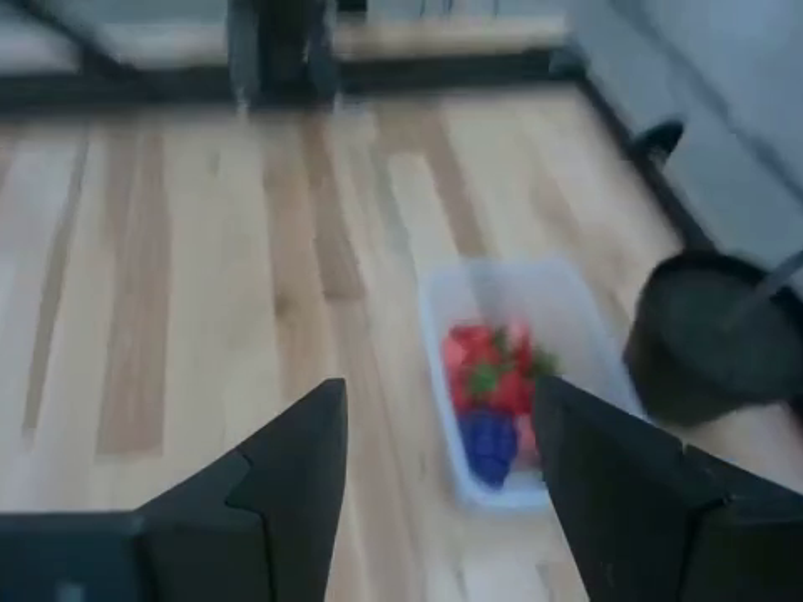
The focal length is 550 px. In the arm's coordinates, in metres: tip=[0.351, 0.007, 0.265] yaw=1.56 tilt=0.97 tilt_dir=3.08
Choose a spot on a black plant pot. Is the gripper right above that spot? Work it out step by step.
Black plant pot: at (710, 368)
Spot straight below the gripper: (369, 593)
Offset right in the picture ≈ 0.220 m
Offset up in the picture ≈ 0.126 m
Picture right, in the arm's axes = (cos(yaw), sin(yaw)) = (cos(1.56), sin(1.56)) = (0.011, 1.000)
Picture up, in the arm's axes = (-sin(yaw), cos(yaw)) = (-1.000, 0.011)
Move = offset right × picture right + offset up × picture up = 0.220 × (0.011, 1.000) + 0.126 × (-1.000, 0.011) = (-0.124, 0.221) m
Target = tip + move = (0.351, 0.007) + (-0.124, 0.221) = (0.227, 0.228) m
Distance to move = √((-0.124)² + 0.221²) = 0.253 m
Lined up (within 0.02 m)? 0.253 ≥ 0.02, so no
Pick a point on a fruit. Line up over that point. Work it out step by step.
Fruit: at (485, 425)
Spot straight below the gripper: (369, 593)
Offset right in the picture ≈ 0.072 m
Offset up in the picture ≈ 0.095 m
Picture right, in the arm's axes = (cos(yaw), sin(yaw)) = (cos(1.56), sin(1.56)) = (0.011, 1.000)
Picture up, in the arm's axes = (-sin(yaw), cos(yaw)) = (-1.000, 0.011)
Move = offset right × picture right + offset up × picture up = 0.072 × (0.011, 1.000) + 0.095 × (-1.000, 0.011) = (-0.094, 0.073) m
Target = tip + move = (0.351, 0.007) + (-0.094, 0.073) = (0.257, 0.080) m
Distance to move = √((-0.094)² + 0.073²) = 0.119 m
Lined up to begin with (within 0.02 m)? 0.119 ≥ 0.02, so no
